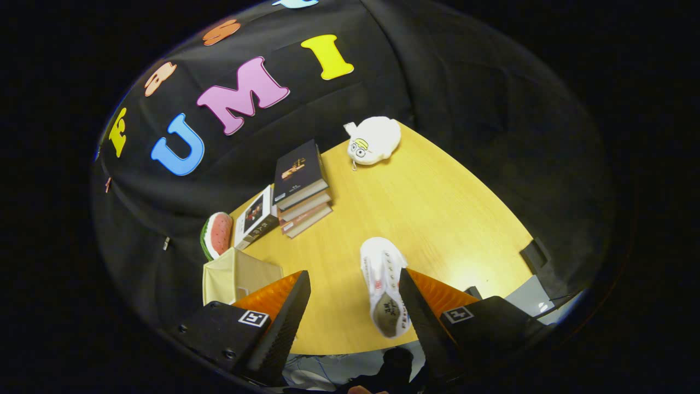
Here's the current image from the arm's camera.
Question: Can you tell if the spot at (244, 198) is closer to the camera than the watermelon-slice toy at (217, 233)?
A) No
B) Yes
Answer: A)

Question: Could you estimate how far the beige storage box at (235, 276) is from the camera?
A) 13.0 centimetres
B) 28.4 centimetres
Answer: B)

Question: Compare the depth of the single book at (255, 218) and the wooden table at (438, 219). Which is farther?
A) the single book
B) the wooden table
Answer: A)

Question: Can you tell me whether the white plush toy at (374, 140) or the spot at (420, 77) is closer to the camera?
A) the spot at (420, 77)
B) the white plush toy at (374, 140)
Answer: B)

Question: Which is nearer in depth, the spot at (473, 201) or the spot at (273, 156)?
A) the spot at (273, 156)
B) the spot at (473, 201)
Answer: B)

Question: Where along the depth axis is the spot at (331, 93), counting from the camera?
A) 65.2 centimetres
B) 113.9 centimetres
Answer: A)

Question: what is distance of the spot at (445, 262) to the camera
A) 7.2 centimetres
B) 18.9 centimetres
C) 30.6 centimetres
D) 11.6 centimetres
Answer: C)

Question: What's the camera depth reading for the spot at (419, 251)?
A) 18.8 centimetres
B) 10.3 centimetres
C) 34.4 centimetres
D) 62.7 centimetres
Answer: C)

